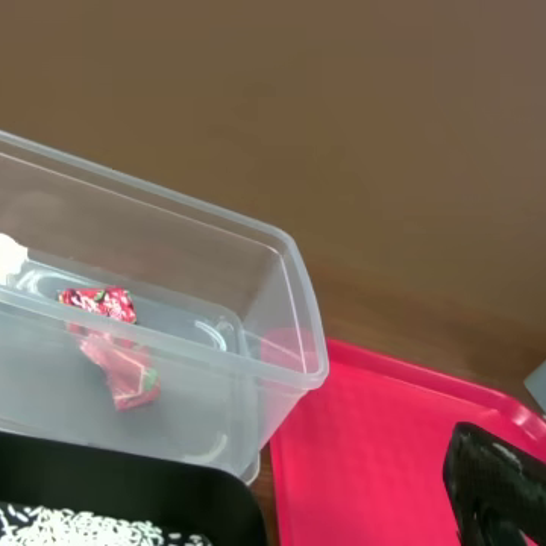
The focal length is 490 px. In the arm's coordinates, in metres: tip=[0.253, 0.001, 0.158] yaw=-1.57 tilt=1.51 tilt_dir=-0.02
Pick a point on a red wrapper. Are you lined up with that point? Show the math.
Red wrapper: pixel (109, 351)
Going straight down, the gripper lands: below the image
Offset right in the image ≈ -0.020 m
Offset up in the image ≈ 0.121 m
Image right, in the arm's axes = (cos(yaw), sin(yaw)) = (cos(-1.57), sin(-1.57)) = (0.001, -1.000)
Image up, in the arm's axes = (-sin(yaw), cos(yaw)) = (1.000, 0.001)
Move = offset right * image right + offset up * image up = -0.020 * (0.001, -1.000) + 0.121 * (1.000, 0.001) = (0.121, 0.020) m
Target = tip + move = (0.253, 0.001) + (0.121, 0.020) = (0.374, 0.021) m
Distance to move = sqrt(0.121^2 + 0.020^2) = 0.123 m
Lined up (within 0.02 m)? 0.123 >= 0.02, so no
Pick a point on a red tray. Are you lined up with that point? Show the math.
Red tray: pixel (358, 442)
Going straight down, the gripper lands: below the image
Offset right in the image ≈ 0.181 m
Offset up in the image ≈ 0.196 m
Image right, in the arm's axes = (cos(yaw), sin(yaw)) = (cos(-1.57), sin(-1.57)) = (0.001, -1.000)
Image up, in the arm's axes = (-sin(yaw), cos(yaw)) = (1.000, 0.001)
Move = offset right * image right + offset up * image up = 0.181 * (0.001, -1.000) + 0.196 * (1.000, 0.001) = (0.196, -0.181) m
Target = tip + move = (0.253, 0.001) + (0.196, -0.181) = (0.449, -0.180) m
Distance to move = sqrt(0.196^2 + (-0.181)^2) = 0.267 m
Lined up (within 0.02 m)? 0.267 >= 0.02, so no
